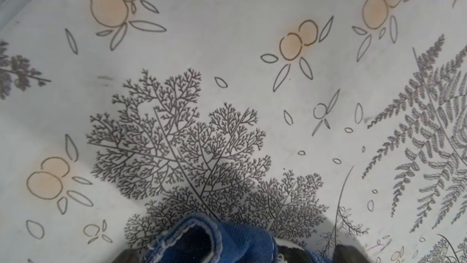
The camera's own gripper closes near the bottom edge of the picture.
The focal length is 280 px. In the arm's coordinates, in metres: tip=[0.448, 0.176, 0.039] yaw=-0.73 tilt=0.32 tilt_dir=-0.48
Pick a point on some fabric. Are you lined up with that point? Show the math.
Fabric: at (370, 88)
Spot straight below the gripper: (223, 230)
Error right in the picture ~ 0.076 m
Error up in the picture ~ 0.040 m
Picture right, in the arm's axes = (cos(yaw), sin(yaw)) = (cos(-0.73), sin(-0.73)) = (0.745, -0.667)
Picture up, in the arm's axes = (-sin(yaw), cos(yaw)) = (0.667, 0.745)
Move = error right * picture right + error up * picture up = 0.076 * (0.745, -0.667) + 0.040 * (0.667, 0.745) = (0.083, -0.021) m
New position = tip + move = (0.448, 0.176) + (0.083, -0.021) = (0.531, 0.155) m
Length of the move = sqrt(0.083**2 + (-0.021)**2) = 0.086 m
Lined up (within 0.02 m)? 0.086 >= 0.02, so no
